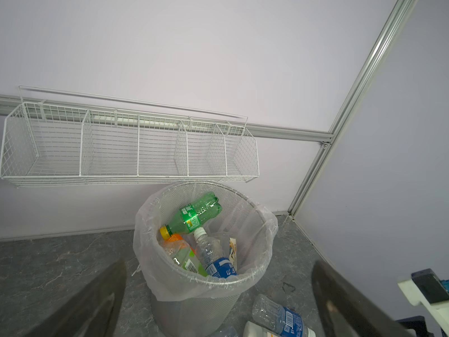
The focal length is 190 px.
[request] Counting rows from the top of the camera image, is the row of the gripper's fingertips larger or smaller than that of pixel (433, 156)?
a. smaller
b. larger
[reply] b
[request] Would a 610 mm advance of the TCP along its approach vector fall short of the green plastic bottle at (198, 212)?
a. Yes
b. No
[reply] b
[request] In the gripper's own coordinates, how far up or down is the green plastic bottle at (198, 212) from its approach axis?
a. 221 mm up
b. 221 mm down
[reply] b
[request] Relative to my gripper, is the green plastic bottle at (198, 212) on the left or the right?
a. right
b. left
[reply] b
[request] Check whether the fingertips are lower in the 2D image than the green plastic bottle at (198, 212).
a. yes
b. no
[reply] a
